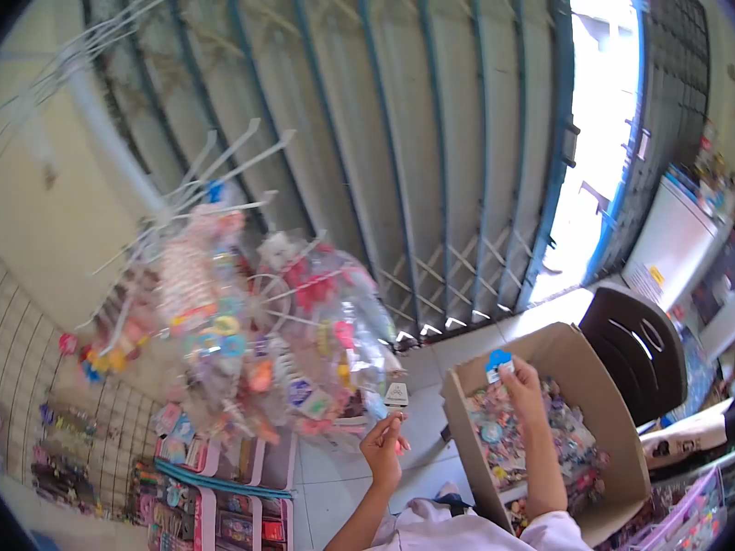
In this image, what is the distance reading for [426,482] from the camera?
0.931 m

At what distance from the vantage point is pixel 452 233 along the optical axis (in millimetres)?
993

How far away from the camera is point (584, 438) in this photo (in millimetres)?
503

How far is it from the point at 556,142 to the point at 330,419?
1.040 metres

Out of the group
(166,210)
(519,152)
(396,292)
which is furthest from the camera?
(396,292)

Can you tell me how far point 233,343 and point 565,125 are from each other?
1060 mm

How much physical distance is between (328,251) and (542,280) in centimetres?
159.4

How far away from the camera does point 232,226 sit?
322 millimetres

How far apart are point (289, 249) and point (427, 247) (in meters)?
0.587

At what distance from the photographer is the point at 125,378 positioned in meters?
0.604

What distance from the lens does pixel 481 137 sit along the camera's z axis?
750mm

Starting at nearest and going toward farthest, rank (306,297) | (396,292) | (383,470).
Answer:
(383,470) < (306,297) < (396,292)

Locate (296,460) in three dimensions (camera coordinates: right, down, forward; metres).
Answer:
(-0.344, 0.885, 1.112)

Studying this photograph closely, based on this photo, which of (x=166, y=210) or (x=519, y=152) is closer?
(x=166, y=210)

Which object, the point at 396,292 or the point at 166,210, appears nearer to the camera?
the point at 166,210

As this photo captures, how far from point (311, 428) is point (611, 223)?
5.248 feet

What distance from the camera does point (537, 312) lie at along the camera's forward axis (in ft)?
4.523

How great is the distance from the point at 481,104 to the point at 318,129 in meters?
0.479

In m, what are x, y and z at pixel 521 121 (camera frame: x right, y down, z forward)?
(0.483, -0.484, 0.697)

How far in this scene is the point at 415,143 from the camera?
785 millimetres

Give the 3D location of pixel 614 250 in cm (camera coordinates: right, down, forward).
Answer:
(146.0, -14.1, 119.7)

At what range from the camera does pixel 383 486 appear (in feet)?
1.059
